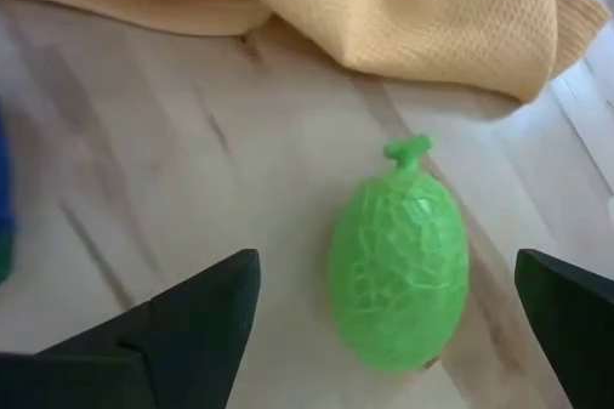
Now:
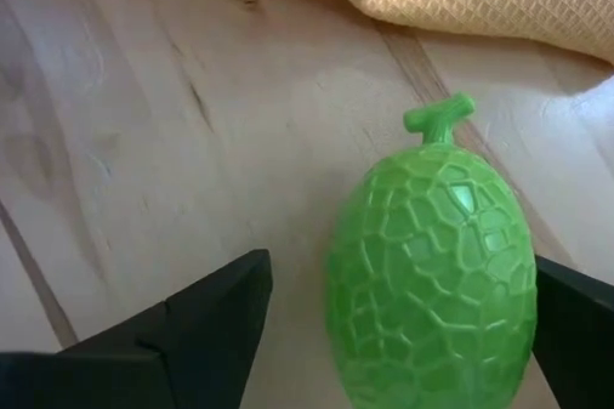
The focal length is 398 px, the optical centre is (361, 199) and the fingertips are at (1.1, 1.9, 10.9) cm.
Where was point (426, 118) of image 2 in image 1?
[400, 151]
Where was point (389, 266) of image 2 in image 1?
[379, 249]
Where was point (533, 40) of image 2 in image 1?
[464, 84]
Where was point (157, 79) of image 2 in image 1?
[184, 115]
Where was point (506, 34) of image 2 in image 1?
[445, 80]
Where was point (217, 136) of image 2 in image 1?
[233, 158]
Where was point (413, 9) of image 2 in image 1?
[378, 62]
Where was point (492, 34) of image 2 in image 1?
[435, 80]
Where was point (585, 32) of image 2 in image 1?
[499, 79]
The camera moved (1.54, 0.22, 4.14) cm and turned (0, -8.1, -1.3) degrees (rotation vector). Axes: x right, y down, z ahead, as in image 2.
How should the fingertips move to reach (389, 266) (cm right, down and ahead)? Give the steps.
Match in image 1: (379, 249)
Lens distortion: small
Without the rotation = (379, 249) rotated by (0, 8.1, 1.3) degrees = (435, 251)
Disparity in x = 435 - 389 = 46 px
Pixels from centre = 435 - 361 = 74 px
Depth = (focal length * move right - pixels from centre * move ahead) / disparity = (398 * 1.54 - 74 * 4.14) / 46 = (612.92 - 306.36) / 46 = 306.56 / 46 = 6.7 cm
Right of the camera = (x - centre x) * depth / focal length = (389 - 361) * 6.7 / 398 = 0.5 cm
Down from the camera = (y - centre y) * depth / focal length = (266 - 199) * 6.7 / 398 = 1.1 cm
From the fingertips = (right, down, depth) - fingertips = (0.5, 1.1, 6.7) - (1.1, 1.9, 10.9) = (-0.6, -0.8, -4.2) cm
Between the fingers? no
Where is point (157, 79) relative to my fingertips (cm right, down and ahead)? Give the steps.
Match in image 1: (184, 115)
Lens distortion: small
Without the rotation = (184, 115) rotated by (0, 8.1, 1.3) degrees = (250, 116)
Disparity in x = 250 - 157 = 93 px
Pixels from centre = 250 - 361 = -111 px
Depth = (focal length * move right - pixels from centre * move ahead) / disparity = (398 * 1.54 - (-111) * 4.14) / 93 = (612.92 - (-459.54)) / 93 = 1072.46 / 93 = 11.5 cm
Right of the camera = (x - centre x) * depth / focal length = (157 - 361) * 11.5 / 398 = -5.9 cm
Down from the camera = (y - centre y) * depth / focal length = (79 - 199) * 11.5 / 398 = -3.5 cm
From the fingertips = (right, down, depth) - fingertips = (-5.9, -3.5, 11.5) - (1.1, 1.9, 10.9) = (-7.0, -5.4, 0.6) cm
Between the fingers? no
